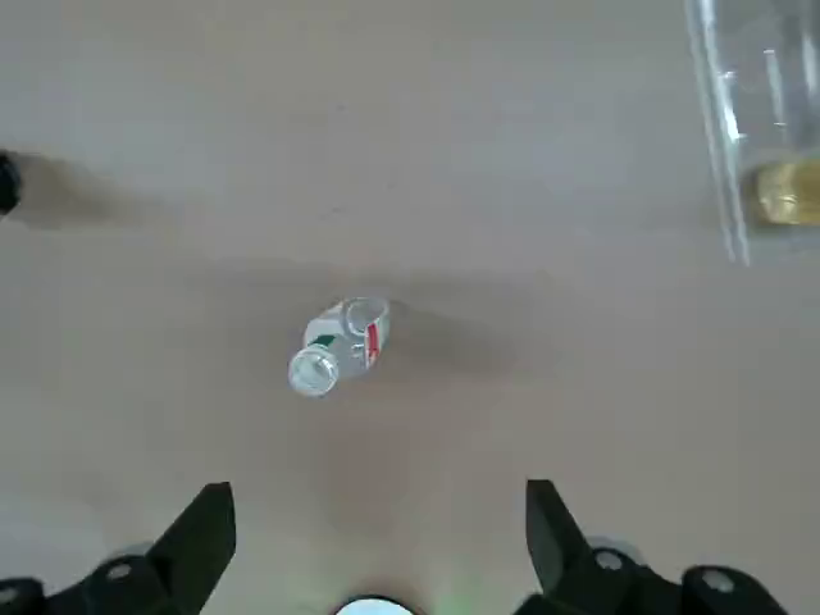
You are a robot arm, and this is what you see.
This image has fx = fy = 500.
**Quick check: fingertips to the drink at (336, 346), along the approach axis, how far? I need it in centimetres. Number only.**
29.2

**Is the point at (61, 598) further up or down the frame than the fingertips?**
down

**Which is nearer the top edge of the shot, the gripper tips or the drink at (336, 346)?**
the drink at (336, 346)

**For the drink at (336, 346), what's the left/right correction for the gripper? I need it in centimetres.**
6.0 left

